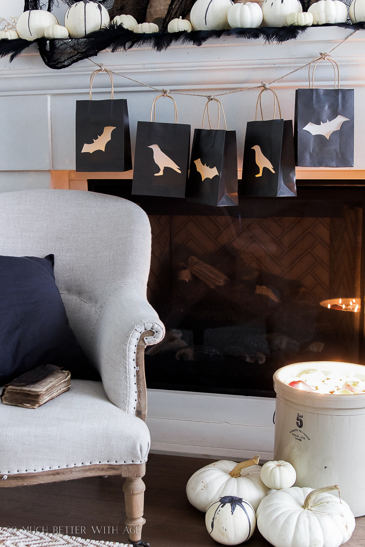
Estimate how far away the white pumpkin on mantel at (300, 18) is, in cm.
139.6
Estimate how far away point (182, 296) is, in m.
1.849
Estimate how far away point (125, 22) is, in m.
1.539
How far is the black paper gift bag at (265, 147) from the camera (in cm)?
141.9
